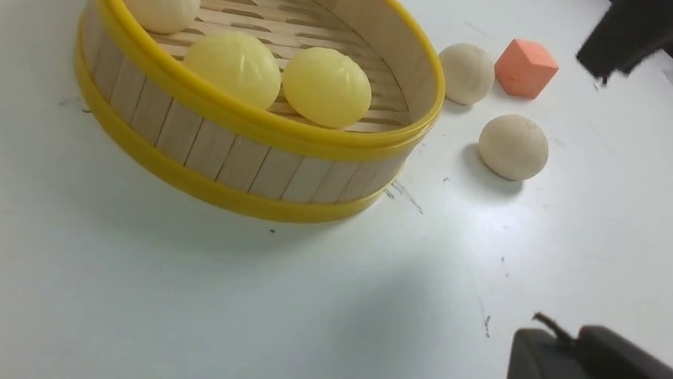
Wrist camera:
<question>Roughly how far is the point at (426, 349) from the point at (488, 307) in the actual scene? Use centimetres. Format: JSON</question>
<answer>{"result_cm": 6.5}</answer>
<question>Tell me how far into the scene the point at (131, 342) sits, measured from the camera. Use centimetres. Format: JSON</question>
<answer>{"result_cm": 29.5}</answer>
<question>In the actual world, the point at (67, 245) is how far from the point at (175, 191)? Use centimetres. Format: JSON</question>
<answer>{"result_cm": 7.0}</answer>
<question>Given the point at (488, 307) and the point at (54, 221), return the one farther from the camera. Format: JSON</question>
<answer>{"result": "point at (488, 307)"}</answer>
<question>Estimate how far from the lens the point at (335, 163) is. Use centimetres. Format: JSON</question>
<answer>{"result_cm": 36.3}</answer>
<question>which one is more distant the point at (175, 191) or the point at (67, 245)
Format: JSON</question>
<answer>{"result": "point at (175, 191)"}</answer>
